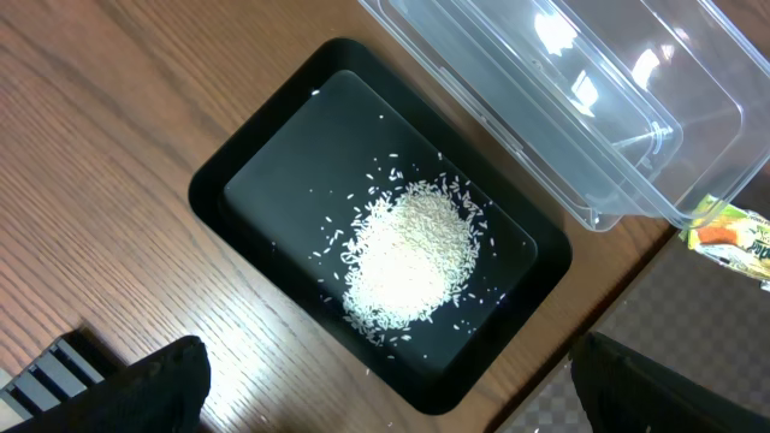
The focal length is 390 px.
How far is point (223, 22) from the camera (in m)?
0.343
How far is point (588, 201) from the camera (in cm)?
35.8
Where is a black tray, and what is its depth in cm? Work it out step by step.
Position in the image: (343, 118)
Endpoints: (258, 110), (509, 339)
Size in the image = √((509 − 258)² + (339 − 110)²) = 340 px
Actual size ≈ 29.5 cm
Distance = focal length × actual size ÷ size in the image = 390 × 29.5 ÷ 340 = 33.8 cm
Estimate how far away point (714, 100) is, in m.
0.318
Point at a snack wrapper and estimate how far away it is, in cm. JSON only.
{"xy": [730, 241], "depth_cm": 35.9}
